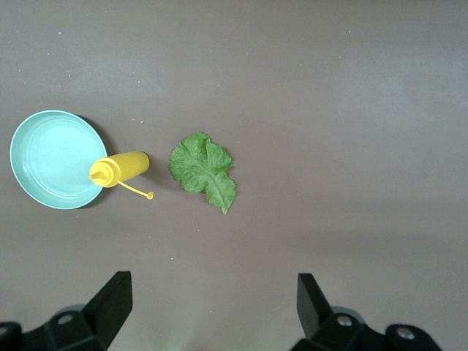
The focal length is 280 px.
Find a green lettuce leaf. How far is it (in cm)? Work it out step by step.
Pixel: (203, 172)
Endpoints: (177, 146), (235, 196)
Size in pixels = sqrt((235 - 177)**2 + (196 - 146)**2) = 77 px
Real size ~ 15.3 cm
Distance from the camera = focal length * real size / size in pixels = 280 * 15.3 / 77 = 55.6 cm
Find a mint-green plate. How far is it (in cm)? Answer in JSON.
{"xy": [51, 160], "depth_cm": 57.9}
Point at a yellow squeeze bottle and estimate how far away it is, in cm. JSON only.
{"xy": [122, 167], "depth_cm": 46.2}
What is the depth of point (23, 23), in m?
0.537
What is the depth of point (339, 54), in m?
0.522
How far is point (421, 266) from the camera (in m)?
0.588
